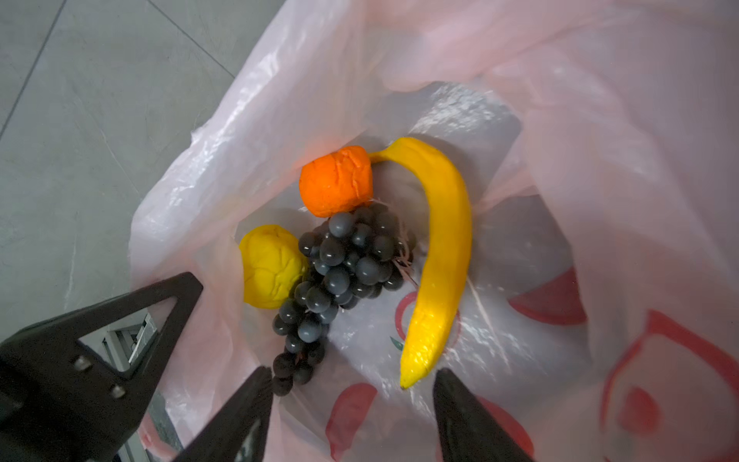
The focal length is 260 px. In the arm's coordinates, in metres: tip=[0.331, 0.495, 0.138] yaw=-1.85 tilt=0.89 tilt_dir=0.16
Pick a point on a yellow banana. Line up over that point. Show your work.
Yellow banana: pixel (443, 256)
Going straight down, the gripper lands at: (416, 351)
Error right in the image ≈ 0.024 m
Error up in the image ≈ 0.058 m
Image right, in the arm's axes = (cos(yaw), sin(yaw)) = (cos(-1.85), sin(-1.85)) = (-0.276, -0.961)
Image up, in the arm's axes = (-sin(yaw), cos(yaw)) = (0.961, -0.276)
Move = error right × image right + error up × image up = 0.024 × (-0.276, -0.961) + 0.058 × (0.961, -0.276) = (0.049, -0.039) m
Goal = tip + move = (0.331, 0.495) + (0.049, -0.039) = (0.380, 0.456) m
Length of the move = √(0.049² + (-0.039)²) = 0.063 m
Already lined up (within 0.02 m)? 0.063 ≥ 0.02, so no
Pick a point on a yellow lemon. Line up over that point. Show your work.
Yellow lemon: pixel (272, 276)
Going straight down, the gripper lands at: (416, 351)
Error right in the image ≈ -0.113 m
Error up in the image ≈ 0.052 m
Image right, in the arm's axes = (cos(yaw), sin(yaw)) = (cos(-1.85), sin(-1.85)) = (-0.276, -0.961)
Image up, in the arm's axes = (-sin(yaw), cos(yaw)) = (0.961, -0.276)
Move = error right × image right + error up × image up = -0.113 × (-0.276, -0.961) + 0.052 × (0.961, -0.276) = (0.081, 0.094) m
Goal = tip + move = (0.331, 0.495) + (0.081, 0.094) = (0.412, 0.589) m
Length of the move = √(0.081² + 0.094²) = 0.124 m
Already lined up (within 0.02 m)? 0.124 ≥ 0.02, so no
